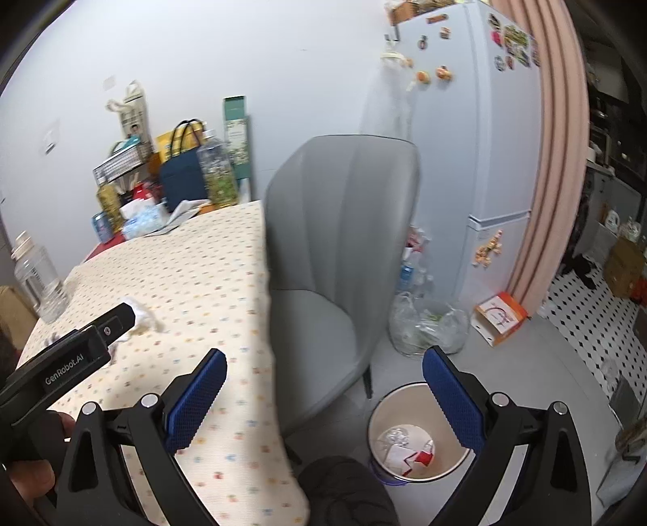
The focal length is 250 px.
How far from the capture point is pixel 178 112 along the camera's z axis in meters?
0.742

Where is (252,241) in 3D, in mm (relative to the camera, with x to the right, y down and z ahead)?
(-139, -71, 470)

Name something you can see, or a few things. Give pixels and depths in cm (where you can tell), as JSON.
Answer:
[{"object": "cream trash bin", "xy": [417, 405], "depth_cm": 55.8}, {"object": "clear plastic bag", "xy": [425, 324]}, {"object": "grey chair", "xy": [344, 243], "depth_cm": 62.5}, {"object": "orange box", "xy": [502, 318], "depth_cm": 97.5}, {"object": "fridge", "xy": [477, 142], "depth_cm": 62.6}]

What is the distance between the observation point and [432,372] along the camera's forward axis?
9.6 cm

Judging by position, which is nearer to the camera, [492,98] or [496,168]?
[492,98]

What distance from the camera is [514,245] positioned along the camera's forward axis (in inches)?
36.42

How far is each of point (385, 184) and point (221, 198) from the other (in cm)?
45.0

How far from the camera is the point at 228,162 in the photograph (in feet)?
1.957

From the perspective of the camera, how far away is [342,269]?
65.5 cm

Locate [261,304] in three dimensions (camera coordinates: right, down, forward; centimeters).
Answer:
(-8.7, 3.8, 34.4)

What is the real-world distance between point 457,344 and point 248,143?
1.215 m

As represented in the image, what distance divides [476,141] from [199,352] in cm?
93.7

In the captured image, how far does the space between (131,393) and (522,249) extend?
146.9 cm

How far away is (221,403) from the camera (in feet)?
0.671

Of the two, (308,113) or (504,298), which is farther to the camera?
(504,298)

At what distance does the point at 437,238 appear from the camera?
1030 mm

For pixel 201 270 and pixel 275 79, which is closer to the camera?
pixel 201 270

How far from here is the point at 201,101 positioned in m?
0.748
